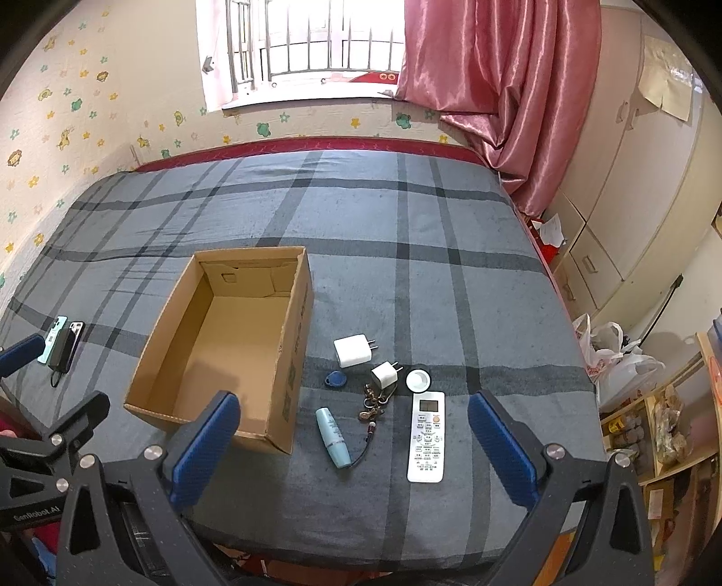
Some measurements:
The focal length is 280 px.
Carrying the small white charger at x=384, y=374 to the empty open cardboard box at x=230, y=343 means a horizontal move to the left in the frame.
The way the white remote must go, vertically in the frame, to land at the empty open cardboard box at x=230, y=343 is up.
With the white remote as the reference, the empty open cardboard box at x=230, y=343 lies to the left in the picture.
